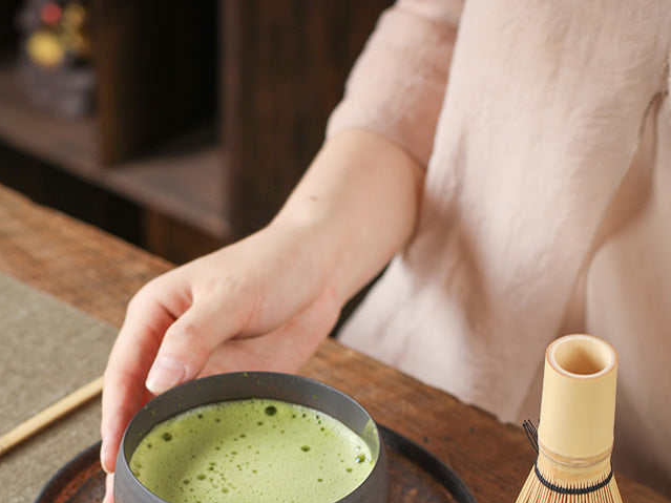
Checking: how far is the spot at pixel 460,269 from my camera right now?
39.9 in from the camera.
Give me the depth of the matcha bowl at 251,491.
Depth: 27.8 in.
Work out how far the spot at pixel 290,236 is from the camera's viewpoint.
Close to 34.9 in.
